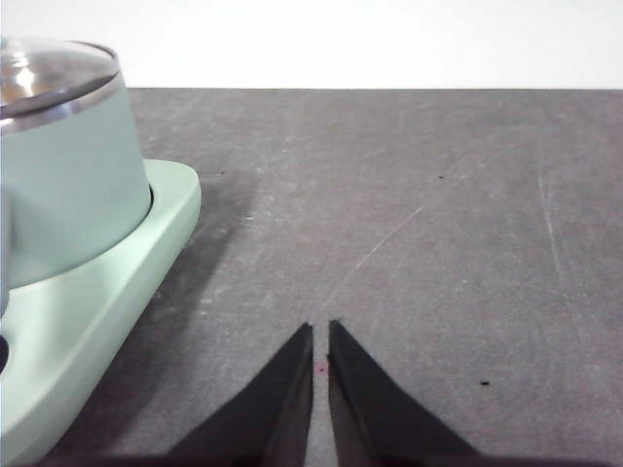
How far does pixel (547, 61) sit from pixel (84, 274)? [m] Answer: Around 0.653 meters.
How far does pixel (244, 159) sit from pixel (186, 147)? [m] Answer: Around 0.080 meters.
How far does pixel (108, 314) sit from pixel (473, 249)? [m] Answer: Around 0.259 meters.
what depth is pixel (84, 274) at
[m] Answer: About 0.240 meters from the camera.
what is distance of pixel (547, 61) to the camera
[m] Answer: 0.628 meters, roughly.
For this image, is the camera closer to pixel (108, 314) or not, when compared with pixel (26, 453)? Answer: No
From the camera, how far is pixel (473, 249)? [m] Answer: Roughly 0.344 meters from the viewpoint.
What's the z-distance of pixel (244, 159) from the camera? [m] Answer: Somewhere near 0.486 meters.
